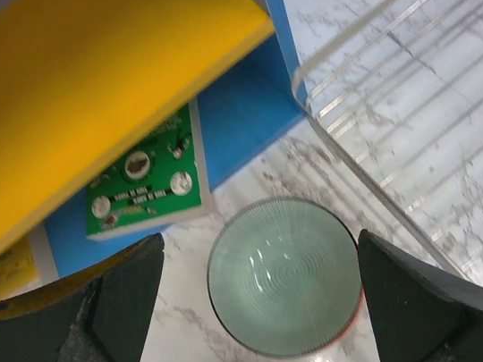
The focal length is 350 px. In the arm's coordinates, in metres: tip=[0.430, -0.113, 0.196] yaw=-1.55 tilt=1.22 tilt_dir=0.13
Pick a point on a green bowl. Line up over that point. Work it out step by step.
Green bowl: at (285, 282)
Going straight down, the gripper lands at: (315, 277)
Offset right in the image ≈ -0.026 m
Offset up in the image ≈ -0.003 m
Image right, in the arm's axes = (cos(yaw), sin(yaw)) = (cos(-1.55), sin(-1.55)) = (0.021, -1.000)
Image up, in the arm's axes = (-sin(yaw), cos(yaw)) = (1.000, 0.021)
Move = offset right × image right + offset up × image up = -0.026 × (0.021, -1.000) + (-0.003) × (1.000, 0.021) = (-0.004, 0.026) m
Target = tip + move = (0.430, -0.113) + (-0.004, 0.026) = (0.426, -0.087) m
Distance to move = √((-0.004)² + 0.026²) = 0.026 m
Lined up to begin with (within 0.02 m)? 0.026 ≥ 0.02, so no
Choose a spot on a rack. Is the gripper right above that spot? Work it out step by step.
Rack: at (426, 96)
Going straight down, the gripper lands at: (315, 277)
Offset right in the image ≈ 0.112 m
Offset up in the image ≈ 0.169 m
Image right, in the arm's axes = (cos(yaw), sin(yaw)) = (cos(-1.55), sin(-1.55)) = (0.021, -1.000)
Image up, in the arm's axes = (-sin(yaw), cos(yaw)) = (1.000, 0.021)
Move = offset right × image right + offset up × image up = 0.112 × (0.021, -1.000) + 0.169 × (1.000, 0.021) = (0.171, -0.108) m
Target = tip + move = (0.430, -0.113) + (0.171, -0.108) = (0.601, -0.221) m
Distance to move = √(0.171² + (-0.108)²) = 0.202 m
Lined up (within 0.02 m)? 0.202 ≥ 0.02, so no
